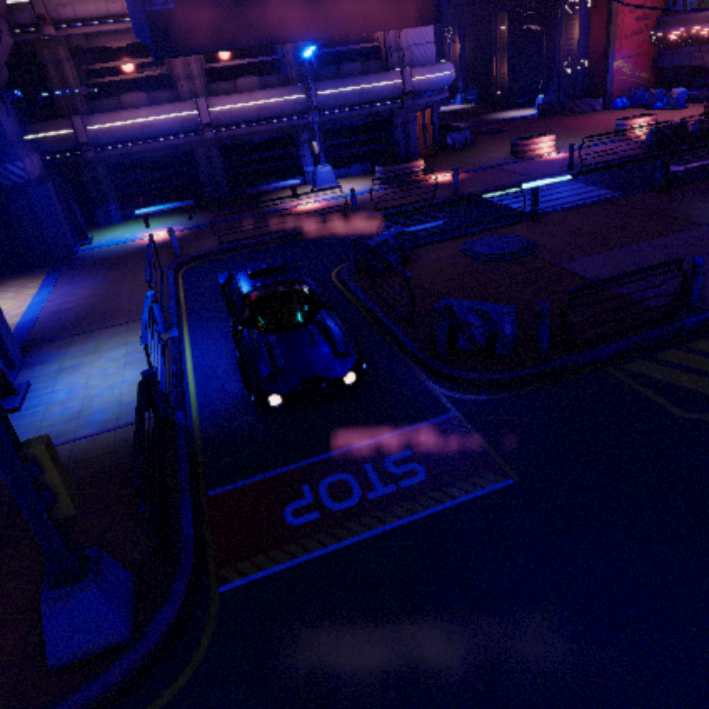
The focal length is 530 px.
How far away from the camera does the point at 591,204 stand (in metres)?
17.8

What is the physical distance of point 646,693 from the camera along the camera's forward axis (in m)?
5.16

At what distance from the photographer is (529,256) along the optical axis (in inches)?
567

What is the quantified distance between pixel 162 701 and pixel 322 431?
14.4 feet

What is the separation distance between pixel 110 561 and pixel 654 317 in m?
10.3

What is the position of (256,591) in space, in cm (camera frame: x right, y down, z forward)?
(-118, 282, 668)

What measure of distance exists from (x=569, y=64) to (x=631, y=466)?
3977cm

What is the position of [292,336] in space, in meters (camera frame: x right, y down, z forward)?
(-1.12, -0.37, 9.76)

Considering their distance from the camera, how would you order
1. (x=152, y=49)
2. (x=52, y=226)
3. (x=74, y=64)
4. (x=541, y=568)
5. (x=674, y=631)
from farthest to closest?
(x=74, y=64) > (x=52, y=226) > (x=541, y=568) > (x=674, y=631) > (x=152, y=49)

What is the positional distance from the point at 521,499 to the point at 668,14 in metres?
41.9

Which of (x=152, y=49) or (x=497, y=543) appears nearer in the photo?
(x=152, y=49)

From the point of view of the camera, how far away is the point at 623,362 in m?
9.79

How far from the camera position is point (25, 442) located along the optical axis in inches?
209

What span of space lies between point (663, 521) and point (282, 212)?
18758 millimetres

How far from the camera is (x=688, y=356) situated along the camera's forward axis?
970cm

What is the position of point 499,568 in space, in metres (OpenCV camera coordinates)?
(1.72, 2.49, 6.50)

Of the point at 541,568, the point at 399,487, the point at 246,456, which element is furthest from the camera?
the point at 246,456

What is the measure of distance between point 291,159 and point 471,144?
11736mm

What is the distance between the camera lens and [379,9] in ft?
14.2

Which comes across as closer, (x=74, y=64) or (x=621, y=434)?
(x=621, y=434)

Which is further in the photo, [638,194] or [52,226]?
[52,226]

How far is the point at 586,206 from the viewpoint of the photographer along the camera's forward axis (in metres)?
17.7

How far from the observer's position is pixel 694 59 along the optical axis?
33.4 metres
